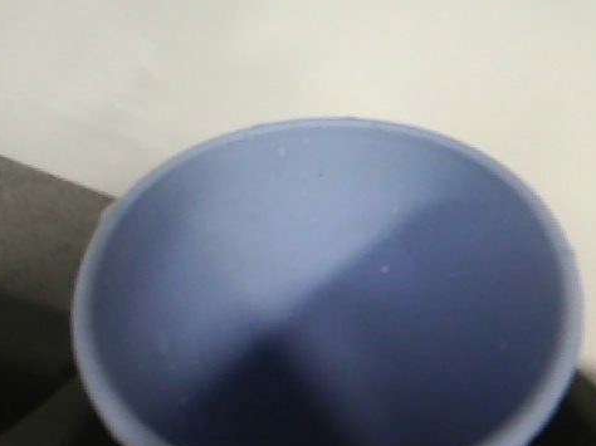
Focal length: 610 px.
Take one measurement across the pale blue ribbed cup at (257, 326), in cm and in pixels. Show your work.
Actual span ≈ 8.7 cm
Endpoints: (73, 326), (581, 326)
Span in pixels = 581 − 73 = 508 px
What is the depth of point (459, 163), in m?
0.143
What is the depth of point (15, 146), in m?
0.408
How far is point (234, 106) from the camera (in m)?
0.380
